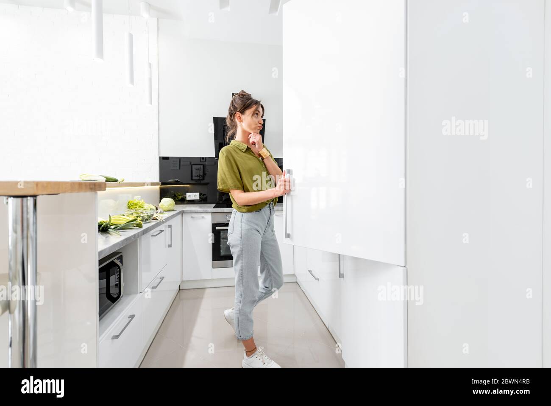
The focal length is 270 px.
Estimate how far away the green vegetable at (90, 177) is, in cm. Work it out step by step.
Endpoints: (79, 177), (105, 178)
Actual span ~ 15.6 cm
Span in pixels = sqrt((105 - 79)**2 + (178 - 177)**2) = 26 px
Depth = focal length * actual span / span in pixels = 270 * 15.6 / 26 = 162.0 cm
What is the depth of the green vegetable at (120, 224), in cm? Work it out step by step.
Endpoints: (97, 226), (141, 220)
Actual span ~ 25.6 cm
Span in pixels = sqrt((141 - 97)**2 + (226 - 220)**2) = 44 px
Depth = focal length * actual span / span in pixels = 270 * 25.6 / 44 = 157.1 cm
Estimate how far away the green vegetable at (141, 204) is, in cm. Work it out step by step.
Endpoints: (126, 206), (155, 207)
Actual span ~ 24.1 cm
Span in pixels = sqrt((155 - 126)**2 + (207 - 206)**2) = 29 px
Depth = focal length * actual span / span in pixels = 270 * 24.1 / 29 = 224.4 cm
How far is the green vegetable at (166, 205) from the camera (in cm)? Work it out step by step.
Endpoints: (158, 204), (175, 204)
Actual span ~ 18.6 cm
Span in pixels = 175 - 158 = 17 px
Depth = focal length * actual span / span in pixels = 270 * 18.6 / 17 = 295.4 cm
